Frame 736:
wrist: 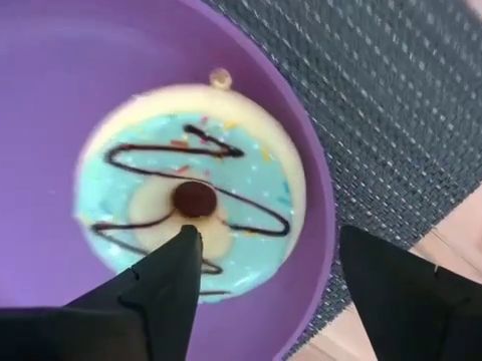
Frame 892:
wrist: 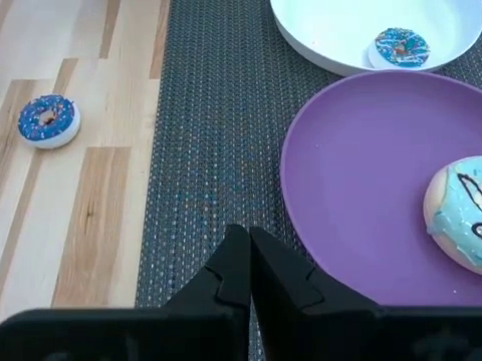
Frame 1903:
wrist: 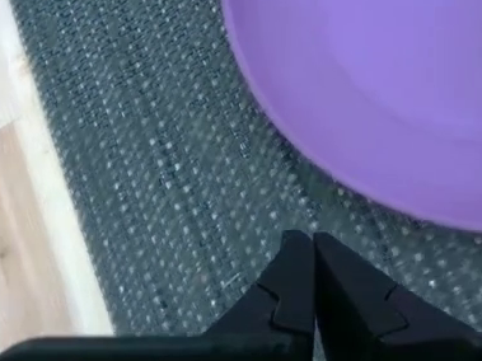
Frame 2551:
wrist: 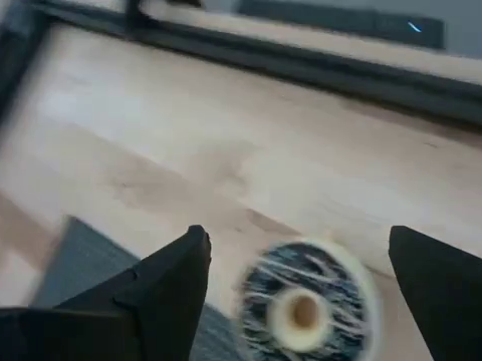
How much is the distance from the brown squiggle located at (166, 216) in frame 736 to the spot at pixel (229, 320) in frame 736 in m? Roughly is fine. About 0.07 meters, straight-line.
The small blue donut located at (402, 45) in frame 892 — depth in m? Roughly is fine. About 0.29 meters from the camera.
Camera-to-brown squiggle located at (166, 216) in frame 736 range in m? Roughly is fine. 0.12 meters from the camera.
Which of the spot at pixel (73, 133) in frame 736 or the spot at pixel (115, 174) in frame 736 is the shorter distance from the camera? The nearer one is the spot at pixel (115, 174) in frame 736.
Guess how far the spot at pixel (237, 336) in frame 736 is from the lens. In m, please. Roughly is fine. 0.16 meters or so.
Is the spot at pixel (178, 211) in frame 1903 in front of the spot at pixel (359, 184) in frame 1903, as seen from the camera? No.
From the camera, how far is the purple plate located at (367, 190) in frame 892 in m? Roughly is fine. The camera is 0.25 meters from the purple plate located at (367, 190) in frame 892.
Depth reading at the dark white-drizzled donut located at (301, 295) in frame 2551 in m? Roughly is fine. 0.17 meters from the camera.
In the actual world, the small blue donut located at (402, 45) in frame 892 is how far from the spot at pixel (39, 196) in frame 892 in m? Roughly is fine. Around 0.33 meters, point to point.
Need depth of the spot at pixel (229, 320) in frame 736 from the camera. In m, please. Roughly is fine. I'd say 0.16 meters.
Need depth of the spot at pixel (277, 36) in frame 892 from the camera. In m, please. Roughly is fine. Roughly 0.32 meters from the viewpoint.
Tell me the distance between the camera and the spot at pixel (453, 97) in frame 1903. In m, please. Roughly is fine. I'd say 0.14 meters.
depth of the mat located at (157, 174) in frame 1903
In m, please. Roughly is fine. Around 0.18 meters.
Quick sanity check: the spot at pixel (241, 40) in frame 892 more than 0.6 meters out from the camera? No.
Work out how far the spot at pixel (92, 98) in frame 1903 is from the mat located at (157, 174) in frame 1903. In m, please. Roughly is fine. roughly 0.05 meters
